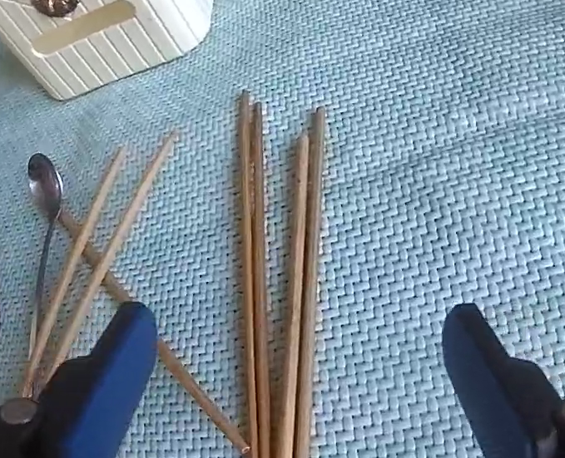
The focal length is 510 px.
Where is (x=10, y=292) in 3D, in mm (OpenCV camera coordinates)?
(-187, 48, 317)

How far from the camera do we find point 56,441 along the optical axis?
2.82 inches

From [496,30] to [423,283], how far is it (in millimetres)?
168

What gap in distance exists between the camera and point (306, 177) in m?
0.27

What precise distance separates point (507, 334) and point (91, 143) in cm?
30.1

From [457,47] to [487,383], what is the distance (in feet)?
0.81

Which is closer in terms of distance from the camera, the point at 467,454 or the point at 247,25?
the point at 467,454

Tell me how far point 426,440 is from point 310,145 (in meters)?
0.17

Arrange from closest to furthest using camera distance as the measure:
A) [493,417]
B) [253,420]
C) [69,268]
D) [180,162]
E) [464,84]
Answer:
[493,417] < [253,420] < [464,84] < [69,268] < [180,162]

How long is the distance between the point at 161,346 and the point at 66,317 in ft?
0.23

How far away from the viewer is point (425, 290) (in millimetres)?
220

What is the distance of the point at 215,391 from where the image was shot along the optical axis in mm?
232

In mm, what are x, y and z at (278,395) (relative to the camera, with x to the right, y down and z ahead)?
(-2, 74, 220)

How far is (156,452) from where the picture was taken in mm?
227

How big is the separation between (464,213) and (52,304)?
9.14 inches

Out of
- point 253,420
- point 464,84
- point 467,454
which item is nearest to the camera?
point 467,454

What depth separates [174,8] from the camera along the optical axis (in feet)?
1.11

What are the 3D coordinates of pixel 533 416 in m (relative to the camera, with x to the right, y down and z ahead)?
(0.041, 0.032, 0.073)

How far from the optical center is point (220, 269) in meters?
0.27

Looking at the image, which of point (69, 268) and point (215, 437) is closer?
point (215, 437)

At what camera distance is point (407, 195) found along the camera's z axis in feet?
0.81

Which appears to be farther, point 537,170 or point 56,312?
point 56,312

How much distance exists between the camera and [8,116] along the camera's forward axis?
43.6 centimetres
